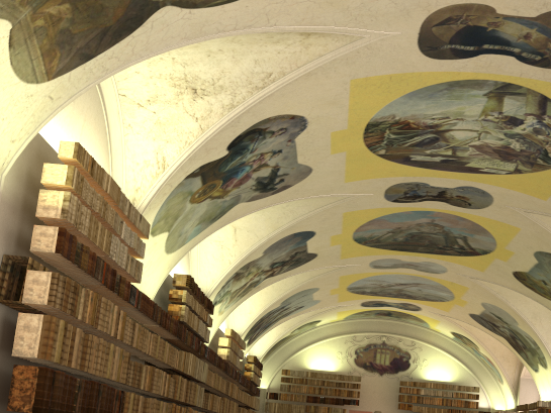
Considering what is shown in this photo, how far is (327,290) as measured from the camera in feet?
101

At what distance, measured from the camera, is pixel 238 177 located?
16041mm

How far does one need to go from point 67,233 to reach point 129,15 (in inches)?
95.5

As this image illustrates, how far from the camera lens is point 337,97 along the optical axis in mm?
14177

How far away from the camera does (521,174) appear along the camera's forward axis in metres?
17.5

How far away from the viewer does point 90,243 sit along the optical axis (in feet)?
36.2

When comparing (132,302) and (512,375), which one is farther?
(512,375)

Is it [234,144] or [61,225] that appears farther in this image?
[234,144]

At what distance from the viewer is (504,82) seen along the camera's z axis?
45.0 ft

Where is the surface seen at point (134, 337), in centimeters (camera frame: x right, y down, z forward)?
(-209, 197, 1348)

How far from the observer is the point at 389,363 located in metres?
38.3

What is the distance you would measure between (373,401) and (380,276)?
10.5 metres

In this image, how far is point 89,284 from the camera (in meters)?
11.6

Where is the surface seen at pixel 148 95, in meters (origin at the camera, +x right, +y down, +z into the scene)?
(-1.81, -1.58, 13.24)

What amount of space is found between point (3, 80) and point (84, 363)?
375 cm

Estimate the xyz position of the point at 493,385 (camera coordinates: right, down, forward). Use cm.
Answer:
(943, 772, 3774)

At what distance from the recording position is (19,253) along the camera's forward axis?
34.1 ft

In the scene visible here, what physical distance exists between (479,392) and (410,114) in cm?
2523

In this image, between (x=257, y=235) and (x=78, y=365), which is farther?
(x=257, y=235)

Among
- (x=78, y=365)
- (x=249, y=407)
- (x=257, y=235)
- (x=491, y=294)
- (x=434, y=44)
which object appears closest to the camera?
(x=78, y=365)

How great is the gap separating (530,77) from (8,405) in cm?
870

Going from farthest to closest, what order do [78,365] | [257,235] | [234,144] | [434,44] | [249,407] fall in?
[249,407] → [257,235] → [234,144] → [434,44] → [78,365]

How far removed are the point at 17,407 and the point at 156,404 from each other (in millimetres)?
6278
